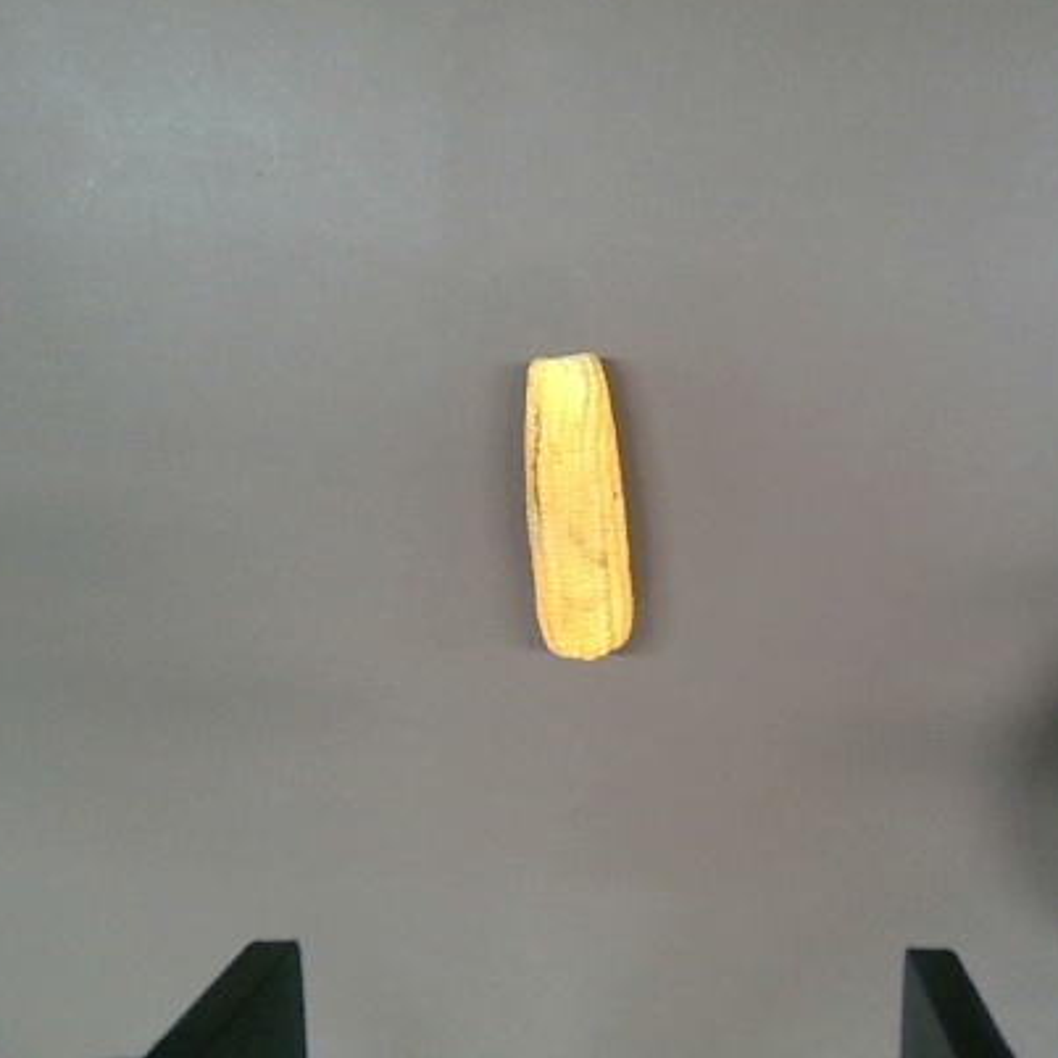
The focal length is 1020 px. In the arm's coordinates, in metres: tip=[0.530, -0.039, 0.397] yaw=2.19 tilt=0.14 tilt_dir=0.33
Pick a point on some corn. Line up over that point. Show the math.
Corn: pixel (577, 506)
Spot straight below the gripper: (680, 532)
Gap right in the image ≈ -0.048 m
Gap up in the image ≈ 0.022 m
Image right, in the arm's axes = (cos(yaw), sin(yaw)) = (cos(2.19), sin(2.19)) = (-0.580, 0.814)
Image up, in the arm's axes = (-sin(yaw), cos(yaw)) = (-0.814, -0.580)
Move = gap right · image right + gap up · image up = -0.048 · (-0.580, 0.814) + 0.022 · (-0.814, -0.580) = (0.010, -0.052) m
Goal = tip + move = (0.530, -0.039) + (0.010, -0.052) = (0.540, -0.091) m
Distance to move = √(0.010² + (-0.052)²) = 0.053 m
Already lined up (within 0.02 m)? 0.053 ≥ 0.02, so no
